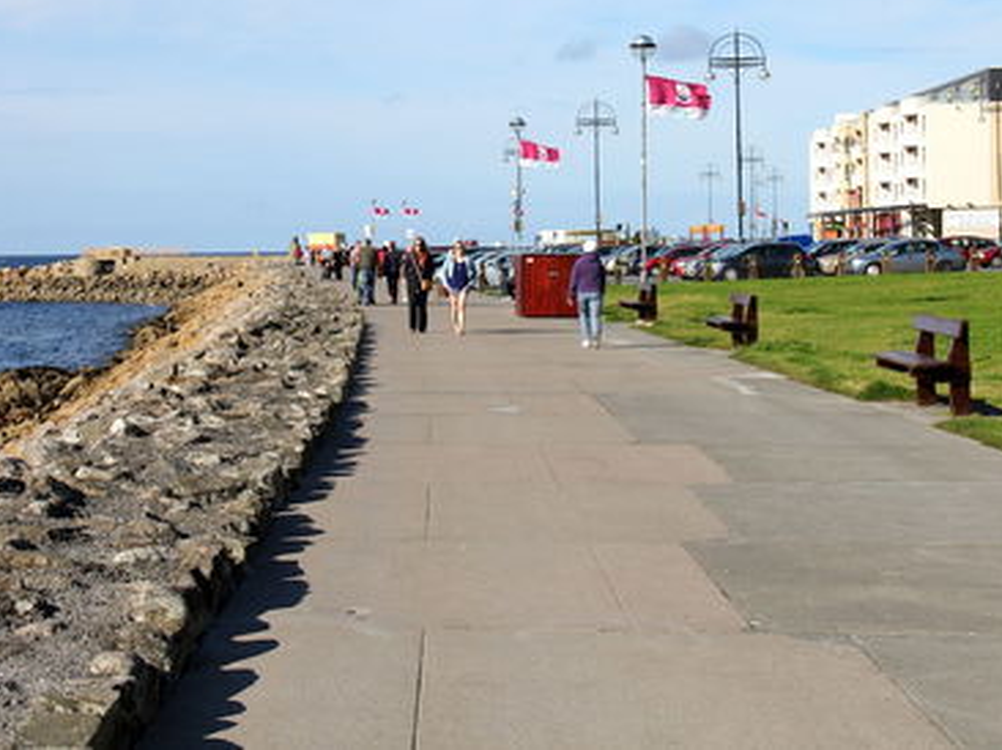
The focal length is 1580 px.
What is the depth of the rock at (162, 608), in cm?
610.9
